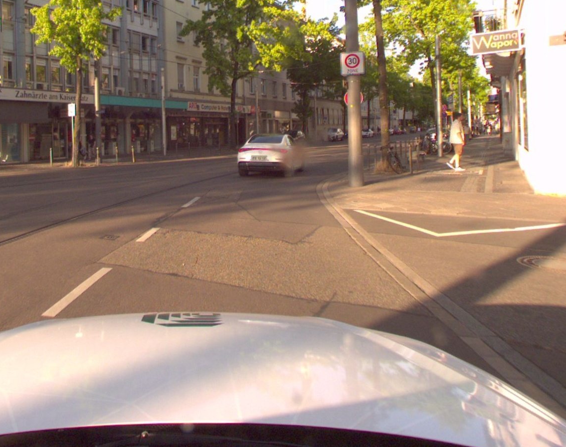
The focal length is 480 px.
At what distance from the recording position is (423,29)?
33867mm

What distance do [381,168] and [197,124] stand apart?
3460 centimetres

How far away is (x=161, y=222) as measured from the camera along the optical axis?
27.0ft

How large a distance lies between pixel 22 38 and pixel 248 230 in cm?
2336

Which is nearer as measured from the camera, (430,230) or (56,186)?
(430,230)

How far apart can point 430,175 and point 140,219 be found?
10119mm

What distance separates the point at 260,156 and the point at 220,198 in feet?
14.4

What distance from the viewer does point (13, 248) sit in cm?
609

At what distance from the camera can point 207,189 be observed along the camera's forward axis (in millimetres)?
12807

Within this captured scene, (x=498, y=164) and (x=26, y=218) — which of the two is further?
(x=498, y=164)

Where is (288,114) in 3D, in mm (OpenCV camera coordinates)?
(416, -13891, 63116)

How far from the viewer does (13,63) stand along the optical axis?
23.8 meters

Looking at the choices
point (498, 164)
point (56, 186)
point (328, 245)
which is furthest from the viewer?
point (498, 164)

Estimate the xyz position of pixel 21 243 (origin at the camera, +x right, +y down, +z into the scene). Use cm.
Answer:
(-364, 34, 626)

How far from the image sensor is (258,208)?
9.96m

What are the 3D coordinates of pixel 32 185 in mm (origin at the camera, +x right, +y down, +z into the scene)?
(-7662, -989, 13582)

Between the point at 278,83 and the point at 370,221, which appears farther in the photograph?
the point at 278,83

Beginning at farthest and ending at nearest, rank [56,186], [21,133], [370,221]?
[21,133]
[56,186]
[370,221]

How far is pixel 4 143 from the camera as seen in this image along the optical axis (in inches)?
944

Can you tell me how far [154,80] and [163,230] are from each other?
3242 centimetres

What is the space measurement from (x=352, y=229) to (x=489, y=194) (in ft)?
16.3

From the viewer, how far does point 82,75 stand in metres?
28.2

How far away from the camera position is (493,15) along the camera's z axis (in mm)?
22161
